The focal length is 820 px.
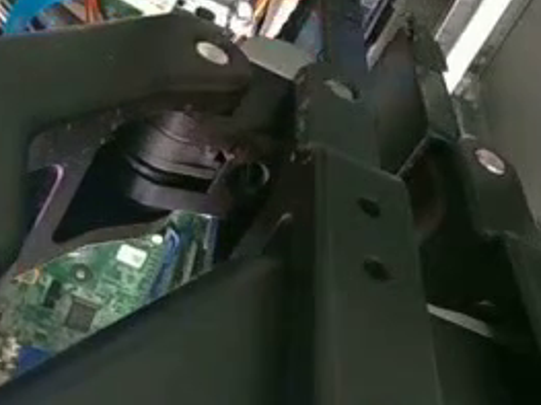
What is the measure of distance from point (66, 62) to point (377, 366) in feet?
0.162

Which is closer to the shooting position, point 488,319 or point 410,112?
point 488,319

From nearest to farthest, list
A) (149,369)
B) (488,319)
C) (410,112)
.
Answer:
1. (149,369)
2. (488,319)
3. (410,112)

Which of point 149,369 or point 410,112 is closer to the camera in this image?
point 149,369

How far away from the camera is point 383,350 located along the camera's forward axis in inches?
2.87

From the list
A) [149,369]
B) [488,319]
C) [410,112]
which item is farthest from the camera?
[410,112]

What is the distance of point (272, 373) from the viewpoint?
7.6cm

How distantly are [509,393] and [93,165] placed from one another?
0.181ft

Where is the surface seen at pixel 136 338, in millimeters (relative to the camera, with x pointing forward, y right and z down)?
(73, -11, 12)

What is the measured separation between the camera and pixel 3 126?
0.264 ft

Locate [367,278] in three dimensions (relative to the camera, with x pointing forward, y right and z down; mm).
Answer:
(81, 9, 7)

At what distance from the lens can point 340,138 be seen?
0.349 ft

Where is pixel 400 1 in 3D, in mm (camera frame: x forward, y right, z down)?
(174, 28, -44)

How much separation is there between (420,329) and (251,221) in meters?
0.038

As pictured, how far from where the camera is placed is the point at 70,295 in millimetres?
438

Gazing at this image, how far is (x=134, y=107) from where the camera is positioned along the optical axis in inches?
3.74

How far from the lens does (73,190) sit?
0.323ft

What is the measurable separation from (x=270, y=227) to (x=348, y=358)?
0.032m

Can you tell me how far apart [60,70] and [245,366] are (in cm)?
4.0

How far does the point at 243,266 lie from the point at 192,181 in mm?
28

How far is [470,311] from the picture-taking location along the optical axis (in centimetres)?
10.2

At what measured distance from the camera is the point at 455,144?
12.5 centimetres
